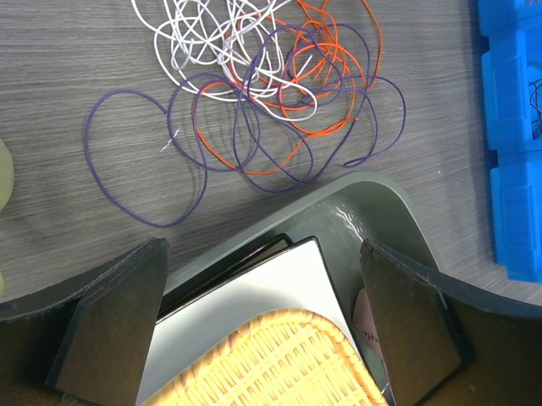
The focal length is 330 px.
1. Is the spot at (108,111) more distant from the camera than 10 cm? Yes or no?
yes
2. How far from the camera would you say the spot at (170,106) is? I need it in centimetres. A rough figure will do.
27 cm
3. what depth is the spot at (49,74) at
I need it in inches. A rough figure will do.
9 in
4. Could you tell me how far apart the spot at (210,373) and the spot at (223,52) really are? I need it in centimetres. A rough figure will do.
24 cm
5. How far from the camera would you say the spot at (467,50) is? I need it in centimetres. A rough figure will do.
43 cm
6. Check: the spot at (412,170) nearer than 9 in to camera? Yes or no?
no
